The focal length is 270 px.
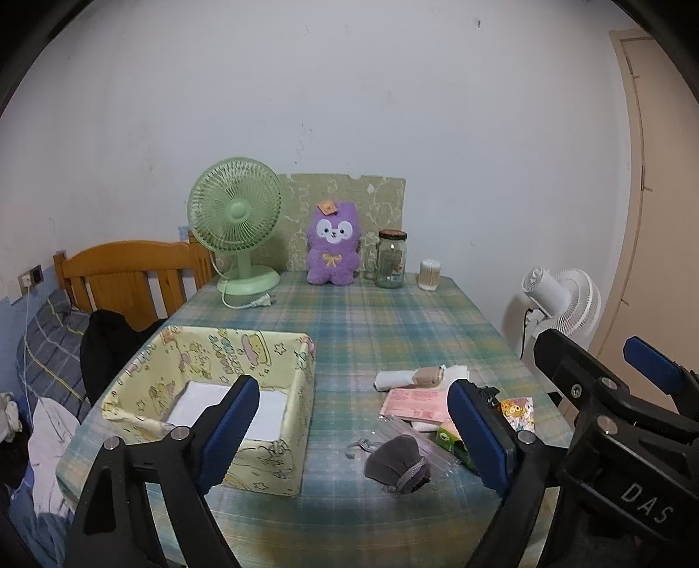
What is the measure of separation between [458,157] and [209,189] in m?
0.658

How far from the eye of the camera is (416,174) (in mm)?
672

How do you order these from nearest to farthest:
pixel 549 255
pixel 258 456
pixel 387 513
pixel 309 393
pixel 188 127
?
1. pixel 258 456
2. pixel 387 513
3. pixel 309 393
4. pixel 188 127
5. pixel 549 255

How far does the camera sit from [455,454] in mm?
252

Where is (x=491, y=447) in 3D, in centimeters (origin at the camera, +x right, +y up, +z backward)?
(4.3, -4.3, -6.6)

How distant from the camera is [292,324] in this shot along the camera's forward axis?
0.507 metres

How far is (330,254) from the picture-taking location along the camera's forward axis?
2.166 feet

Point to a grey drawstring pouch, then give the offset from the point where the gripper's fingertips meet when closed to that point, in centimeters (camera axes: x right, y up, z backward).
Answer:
(399, 466), offset (4.4, -11.6, -8.7)

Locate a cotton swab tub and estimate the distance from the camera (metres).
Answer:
(430, 273), 0.673 metres

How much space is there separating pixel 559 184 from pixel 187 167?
48.27 inches

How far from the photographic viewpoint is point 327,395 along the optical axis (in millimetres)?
348

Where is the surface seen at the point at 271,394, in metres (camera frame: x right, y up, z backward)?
(-0.103, -0.114, -0.322)

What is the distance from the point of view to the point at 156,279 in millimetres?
752

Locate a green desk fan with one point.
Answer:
[235,222]

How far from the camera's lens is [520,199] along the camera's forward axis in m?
0.698

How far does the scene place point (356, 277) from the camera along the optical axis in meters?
0.746

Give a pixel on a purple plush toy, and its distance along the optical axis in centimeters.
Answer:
(333,244), 65.6 centimeters

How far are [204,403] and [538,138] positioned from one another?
110.0cm

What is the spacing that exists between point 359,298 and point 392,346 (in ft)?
0.653

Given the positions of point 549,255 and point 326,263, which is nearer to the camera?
point 326,263

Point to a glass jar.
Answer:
(391, 261)

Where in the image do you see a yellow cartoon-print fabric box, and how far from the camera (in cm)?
(279, 473), 18.2 cm

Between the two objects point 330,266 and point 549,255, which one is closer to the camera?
point 330,266
